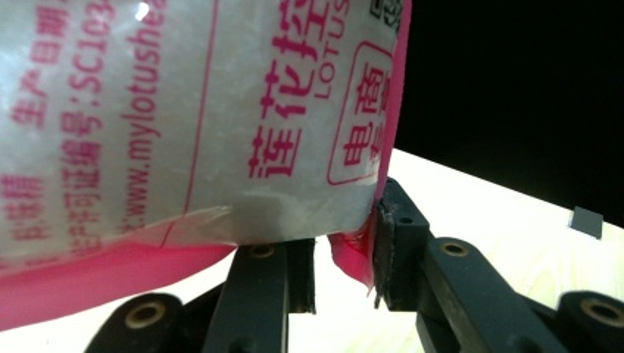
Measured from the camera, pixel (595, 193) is 14.3 inches away.
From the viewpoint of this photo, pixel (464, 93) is 16.8 inches away.
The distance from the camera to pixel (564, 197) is 15.1 inches.
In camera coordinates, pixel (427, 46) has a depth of 17.3 inches.
